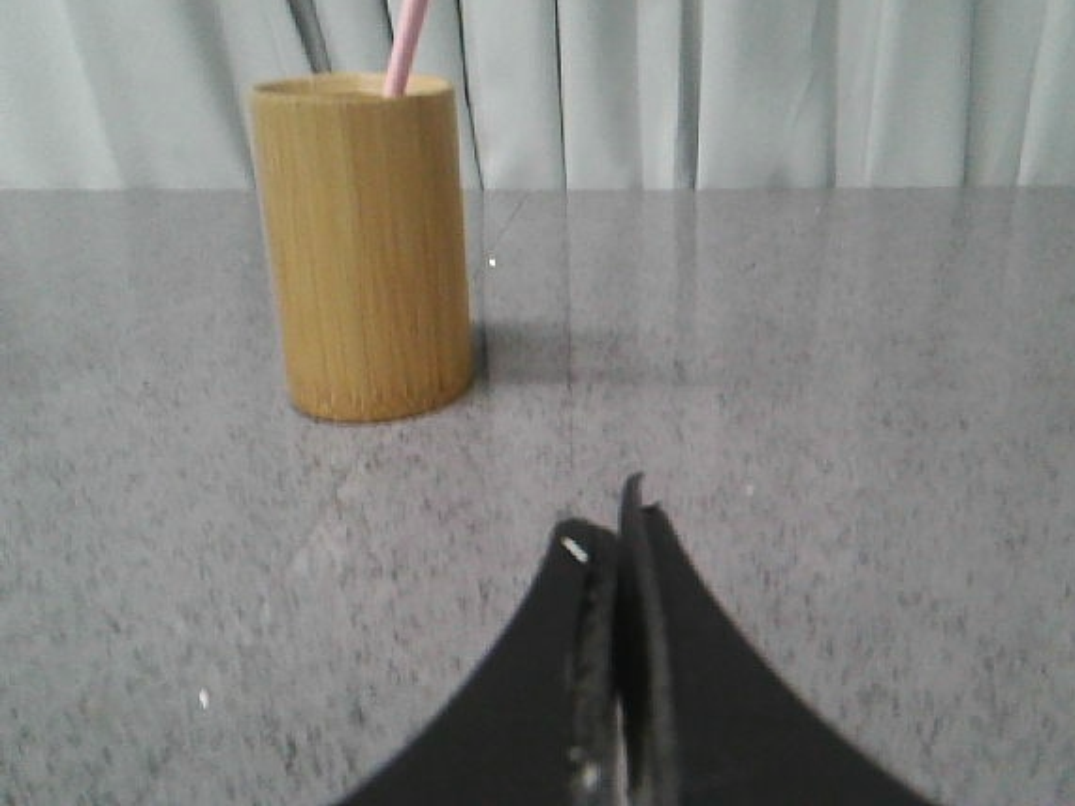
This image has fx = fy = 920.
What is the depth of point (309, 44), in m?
0.740
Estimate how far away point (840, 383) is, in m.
0.410
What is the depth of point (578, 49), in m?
0.725
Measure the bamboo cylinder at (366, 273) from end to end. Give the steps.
Actual size ≈ 15.3 cm
Edge pixels: (350, 74), (378, 419)
Apparent size = √((378 − 350)² + (419 − 74)²) = 346 px
